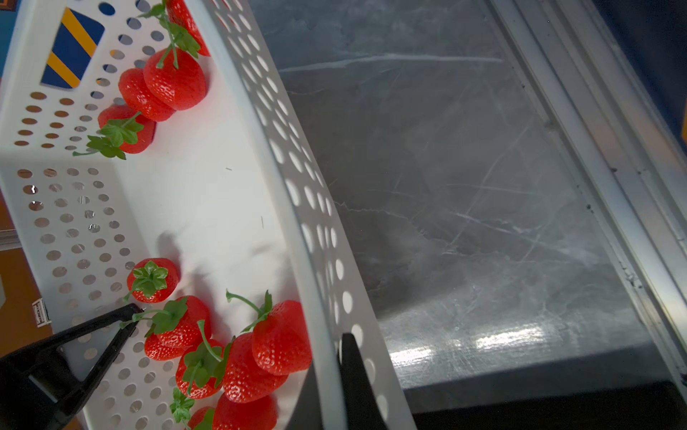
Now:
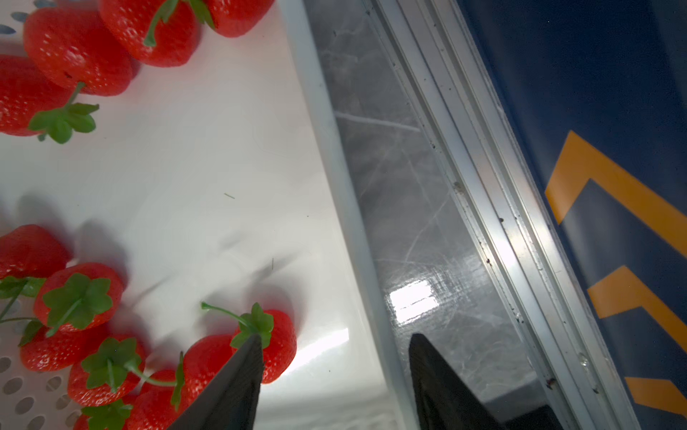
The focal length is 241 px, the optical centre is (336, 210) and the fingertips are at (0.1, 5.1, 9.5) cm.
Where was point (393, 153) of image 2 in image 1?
[474, 84]
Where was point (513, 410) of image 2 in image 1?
[615, 379]
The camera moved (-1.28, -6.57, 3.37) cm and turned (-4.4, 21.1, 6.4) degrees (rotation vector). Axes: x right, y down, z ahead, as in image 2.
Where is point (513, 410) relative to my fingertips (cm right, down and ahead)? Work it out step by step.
Match in image 1: (615, 379)
Lens distortion: small
Without the rotation = (615, 379) rotated by (4.4, -21.1, -6.4) degrees = (469, 295)
Parallax in y = 295 - 410 = -115 px
Pixels from centre = 295 - 210 = 85 px
Depth = (focal length * move down - pixels from centre * move ahead) / parallax = (241 * (-6.57) - 85 * 3.37) / (-115) = (-1583.37 - 286.45) / (-115) = -1869.82 / (-115) = 16.3 cm
Right of the camera ≈ 12.0 cm
Down from the camera ≈ 12.7 cm
From the fingertips = (right, down, depth) - fingertips = (12.0, 12.7, 16.3) - (0.1, 5.1, 9.5) = (11.9, 7.6, 6.8) cm
Between the fingers? no
